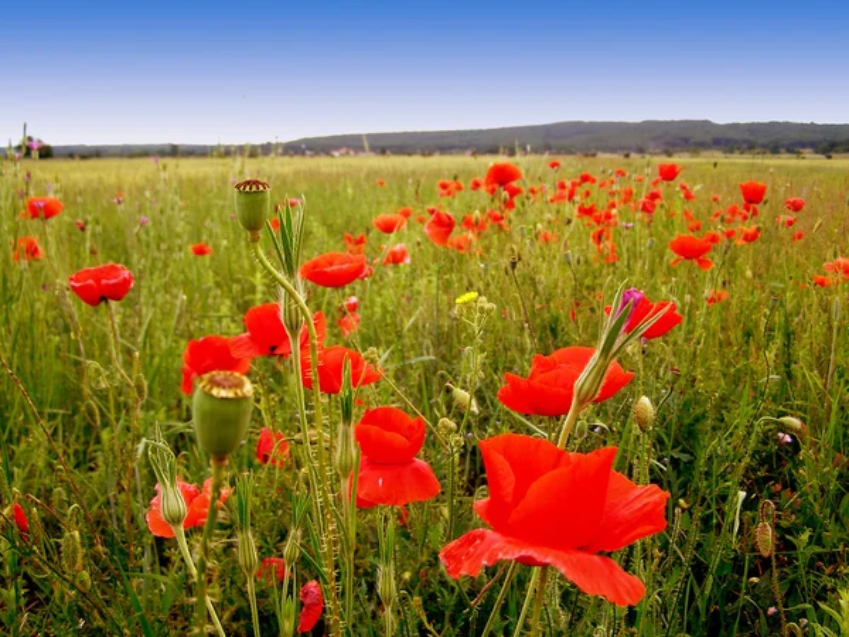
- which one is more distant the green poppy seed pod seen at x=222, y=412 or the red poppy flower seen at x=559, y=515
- The red poppy flower is the farther one.
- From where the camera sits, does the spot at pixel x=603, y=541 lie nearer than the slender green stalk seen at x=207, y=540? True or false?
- false
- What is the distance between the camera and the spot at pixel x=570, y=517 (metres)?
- 0.259 metres, roughly.
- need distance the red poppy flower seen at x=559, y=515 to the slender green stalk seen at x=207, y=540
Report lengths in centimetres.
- Roughly 10.3 centimetres in a straight line.
